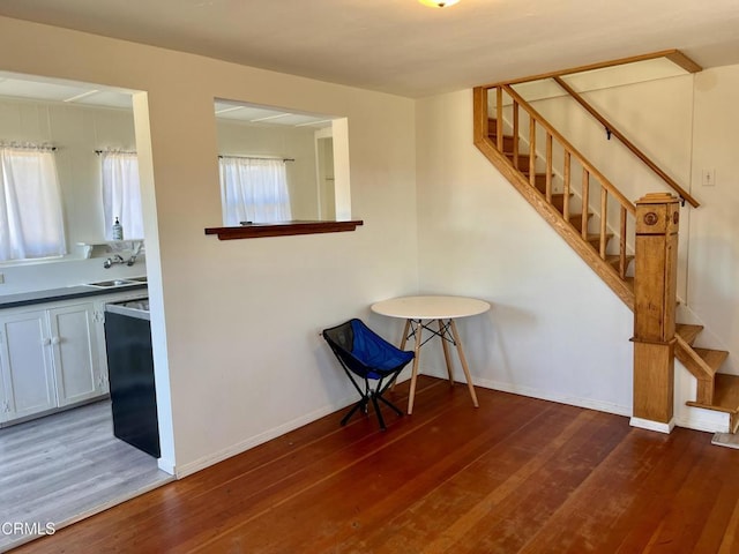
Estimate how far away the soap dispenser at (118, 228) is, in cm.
475.0
